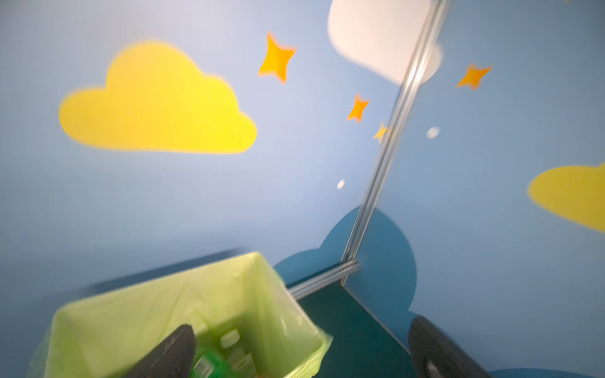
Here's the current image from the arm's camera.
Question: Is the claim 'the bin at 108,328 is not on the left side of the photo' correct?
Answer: no

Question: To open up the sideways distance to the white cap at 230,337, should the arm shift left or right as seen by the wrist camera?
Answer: right

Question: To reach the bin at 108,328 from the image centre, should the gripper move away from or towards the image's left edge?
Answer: towards

